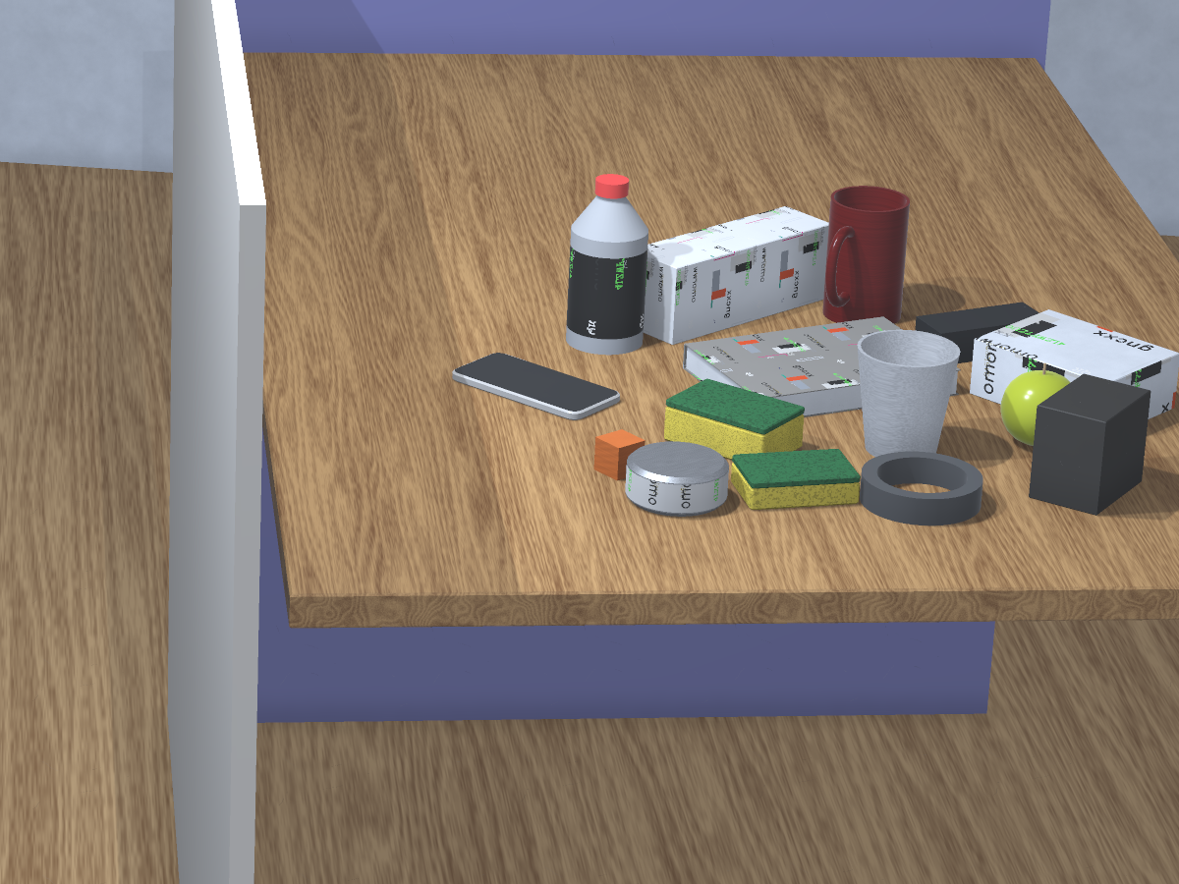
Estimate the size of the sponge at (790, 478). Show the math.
Real size ≈ 10.6 cm
Edge pixels: (732, 482), (860, 475)
Size in the image = √((860 − 732)² + (482 − 475)²) = 128 px
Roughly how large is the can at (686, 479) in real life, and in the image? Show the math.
Real size ≈ 8.4 cm
Edge pixels: (625, 475), (727, 482)
Size in the image = √((727 − 625)² + (482 − 475)²) = 102 px
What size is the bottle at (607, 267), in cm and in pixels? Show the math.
Real size ≈ 16.4 cm
Edge pixels: (603, 354), (612, 173)
Size in the image = √((612 − 603)² + (354 − 173)²) = 181 px
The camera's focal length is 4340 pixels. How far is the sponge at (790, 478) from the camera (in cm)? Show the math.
Distance from the camera = focal length × real size ÷ size in the image = 4340 × 10.6 ÷ 128 = 359.4 cm
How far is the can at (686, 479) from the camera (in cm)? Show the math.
Distance from the camera = focal length × real size ÷ size in the image = 4340 × 8.4 ÷ 102 = 357.4 cm
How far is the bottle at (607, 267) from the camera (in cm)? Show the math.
Distance from the camera = focal length × real size ÷ size in the image = 4340 × 16.4 ÷ 181 = 393.2 cm
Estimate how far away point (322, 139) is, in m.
4.430
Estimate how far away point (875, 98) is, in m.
4.641
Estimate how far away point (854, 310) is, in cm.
399.7
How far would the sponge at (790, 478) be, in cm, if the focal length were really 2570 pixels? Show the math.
Distance from the camera = focal length × real size ÷ size in the image = 2570 × 10.6 ÷ 128 = 212.8 cm
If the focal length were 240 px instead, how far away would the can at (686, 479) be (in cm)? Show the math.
Distance from the camera = focal length × real size ÷ size in the image = 240 × 8.4 ÷ 102 = 19.8 cm
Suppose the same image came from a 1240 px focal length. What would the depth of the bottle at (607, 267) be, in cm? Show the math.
Distance from the camera = focal length × real size ÷ size in the image = 1240 × 16.4 ÷ 181 = 112.4 cm
